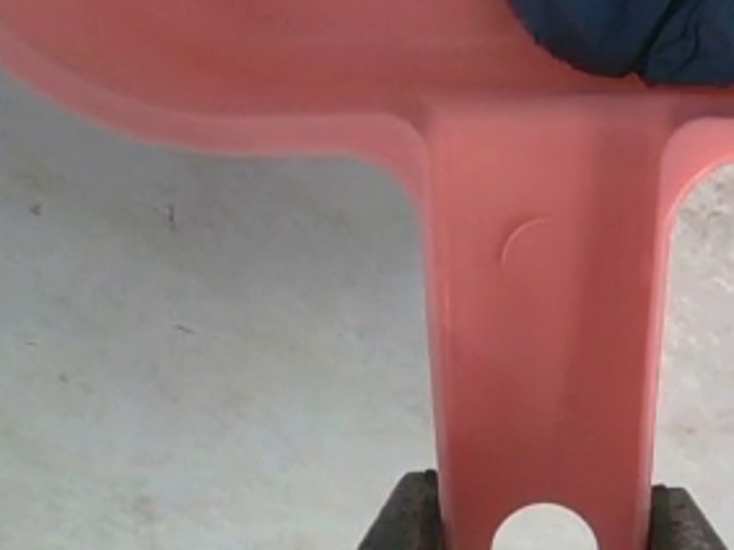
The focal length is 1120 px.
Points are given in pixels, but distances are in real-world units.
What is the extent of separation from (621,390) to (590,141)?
0.027 meters

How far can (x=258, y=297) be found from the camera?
0.181 metres

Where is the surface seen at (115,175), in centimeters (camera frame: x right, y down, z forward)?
(-3.6, -1.4, 17.6)

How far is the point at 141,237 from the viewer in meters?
0.179

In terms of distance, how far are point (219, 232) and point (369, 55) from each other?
0.156 ft

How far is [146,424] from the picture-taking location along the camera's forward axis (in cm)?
19.2

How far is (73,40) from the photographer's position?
126 mm

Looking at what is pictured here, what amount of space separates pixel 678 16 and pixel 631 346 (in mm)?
37

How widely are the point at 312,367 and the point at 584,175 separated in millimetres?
78

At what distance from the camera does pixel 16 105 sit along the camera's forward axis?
17.4cm

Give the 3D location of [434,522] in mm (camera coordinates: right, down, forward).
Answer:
(8, 28, 125)

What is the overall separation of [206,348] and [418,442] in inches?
1.47

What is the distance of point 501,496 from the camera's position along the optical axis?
0.413 feet

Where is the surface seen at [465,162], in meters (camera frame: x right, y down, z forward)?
(0.011, -0.012, 0.119)

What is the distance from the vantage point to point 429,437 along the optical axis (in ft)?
0.612

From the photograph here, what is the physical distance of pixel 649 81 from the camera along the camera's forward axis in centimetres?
12.8

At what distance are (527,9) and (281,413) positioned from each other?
0.282 feet

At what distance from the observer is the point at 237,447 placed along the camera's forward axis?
0.192 metres
